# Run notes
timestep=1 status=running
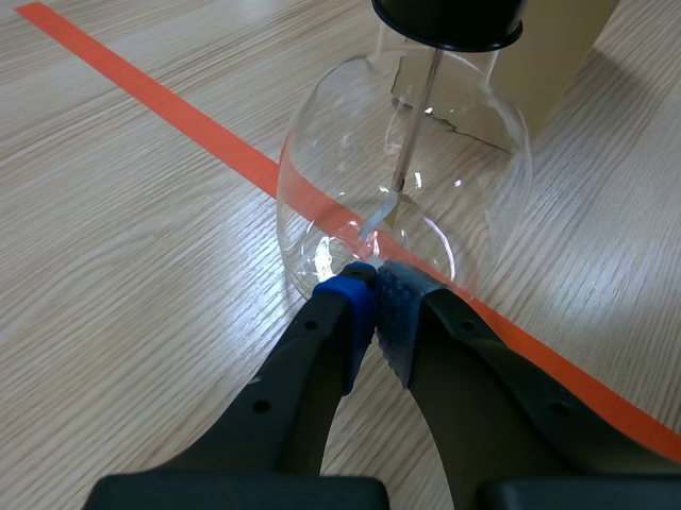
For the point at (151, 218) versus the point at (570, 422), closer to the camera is the point at (570, 422).
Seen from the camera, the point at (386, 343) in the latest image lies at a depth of 12.5 centimeters.
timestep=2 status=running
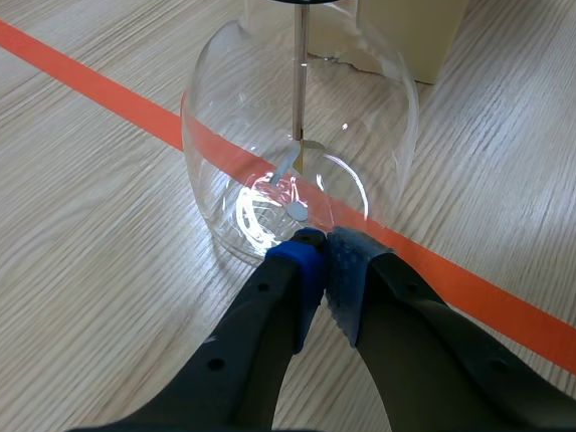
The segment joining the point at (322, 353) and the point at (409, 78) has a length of 18.2 centimeters.
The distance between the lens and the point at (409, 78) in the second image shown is 25.4 centimeters.
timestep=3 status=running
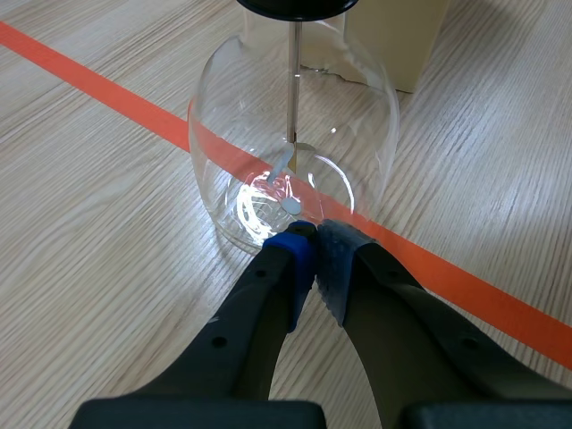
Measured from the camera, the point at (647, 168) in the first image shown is 26.1 centimeters away.
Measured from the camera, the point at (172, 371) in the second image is 16.2 centimeters away.
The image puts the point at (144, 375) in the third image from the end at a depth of 16.5 centimeters.
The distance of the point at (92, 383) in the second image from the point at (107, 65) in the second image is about 20.8 centimeters.
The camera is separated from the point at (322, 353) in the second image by 16.5 centimeters.
